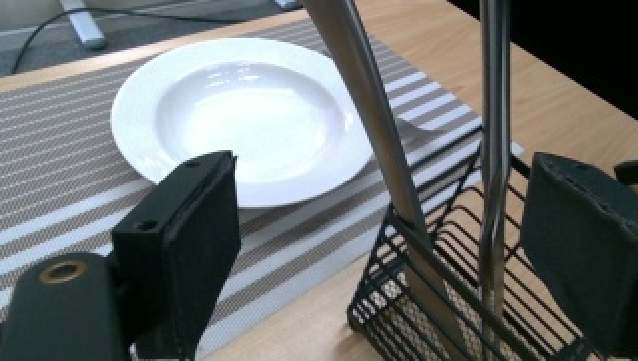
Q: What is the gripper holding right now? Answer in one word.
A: Nothing
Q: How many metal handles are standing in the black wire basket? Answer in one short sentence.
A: There are two metal handles in the basket.
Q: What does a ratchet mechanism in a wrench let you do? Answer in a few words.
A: Turn a fastener without repositioning the wrench
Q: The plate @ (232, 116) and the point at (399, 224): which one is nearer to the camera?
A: point at (399, 224)
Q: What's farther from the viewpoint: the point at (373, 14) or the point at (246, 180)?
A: point at (373, 14)
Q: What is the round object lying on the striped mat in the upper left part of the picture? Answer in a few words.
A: A white plate
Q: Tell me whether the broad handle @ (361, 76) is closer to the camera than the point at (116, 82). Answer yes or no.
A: Yes
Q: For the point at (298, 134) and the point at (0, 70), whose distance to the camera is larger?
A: point at (0, 70)
